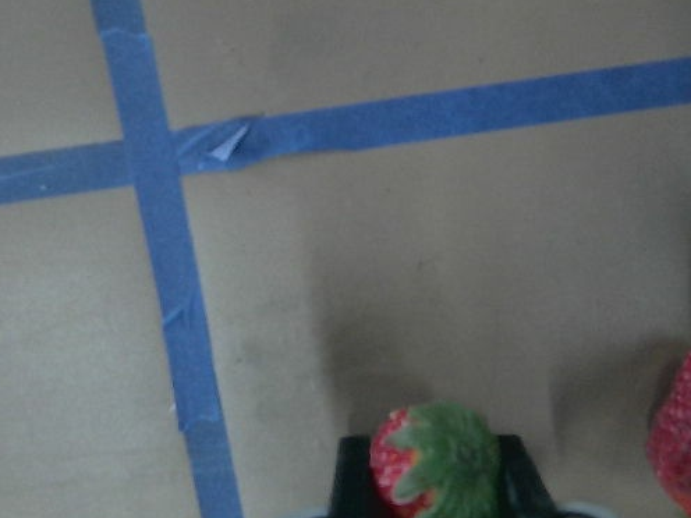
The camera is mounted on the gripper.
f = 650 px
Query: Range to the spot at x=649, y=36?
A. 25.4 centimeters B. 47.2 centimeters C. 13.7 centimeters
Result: C
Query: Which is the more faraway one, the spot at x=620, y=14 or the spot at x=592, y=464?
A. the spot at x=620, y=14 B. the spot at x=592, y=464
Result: B
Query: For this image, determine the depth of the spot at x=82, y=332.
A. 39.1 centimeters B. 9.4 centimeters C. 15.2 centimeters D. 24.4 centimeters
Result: C
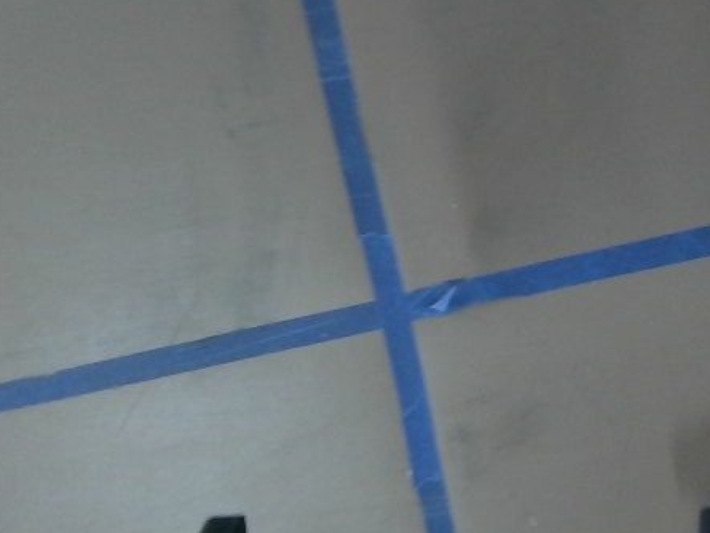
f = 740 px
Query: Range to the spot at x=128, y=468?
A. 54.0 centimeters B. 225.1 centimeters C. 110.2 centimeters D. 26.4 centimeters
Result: D
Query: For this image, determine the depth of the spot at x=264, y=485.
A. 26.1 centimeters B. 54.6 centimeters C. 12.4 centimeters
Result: A
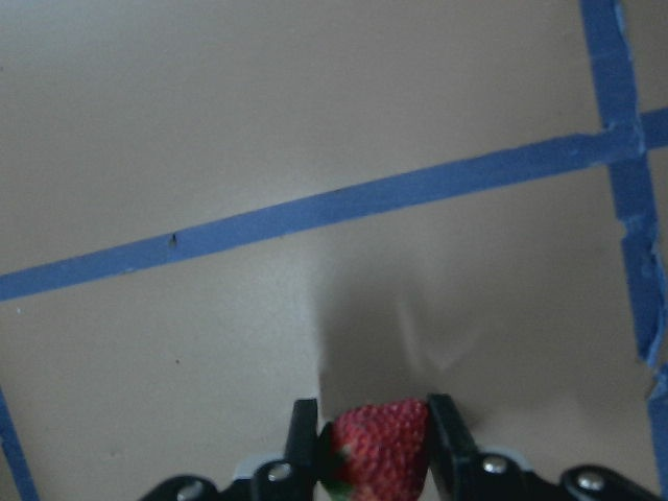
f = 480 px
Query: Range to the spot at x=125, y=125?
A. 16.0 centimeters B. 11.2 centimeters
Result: A
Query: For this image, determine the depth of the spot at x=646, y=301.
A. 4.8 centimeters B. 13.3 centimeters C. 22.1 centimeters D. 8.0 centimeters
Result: B
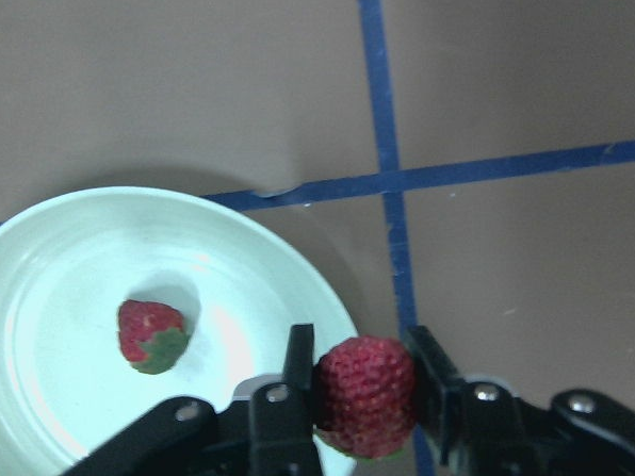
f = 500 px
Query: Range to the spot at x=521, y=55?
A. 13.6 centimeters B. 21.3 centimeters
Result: B
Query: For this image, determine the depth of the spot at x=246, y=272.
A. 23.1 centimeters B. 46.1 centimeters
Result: A
